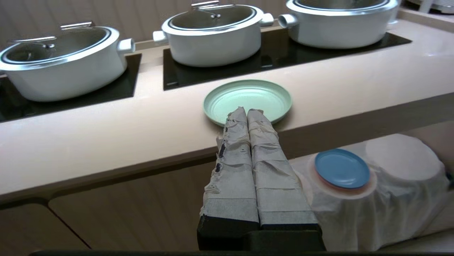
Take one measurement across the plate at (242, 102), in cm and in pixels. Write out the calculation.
Actual size ~ 20.2 cm
Edge pixels: (202, 105), (291, 99)
Size in the image = sqrt((291 - 202)**2 + (105 - 99)**2) = 89 px
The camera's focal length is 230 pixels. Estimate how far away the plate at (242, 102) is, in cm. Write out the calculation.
Depth = focal length * actual size / size in the image = 230 * 20.2 / 89 = 52.2 cm
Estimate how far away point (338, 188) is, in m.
0.824
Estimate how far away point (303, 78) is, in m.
0.633
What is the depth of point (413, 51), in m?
0.698
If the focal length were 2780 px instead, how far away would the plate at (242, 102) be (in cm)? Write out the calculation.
Depth = focal length * actual size / size in the image = 2780 * 20.2 / 89 = 631.0 cm
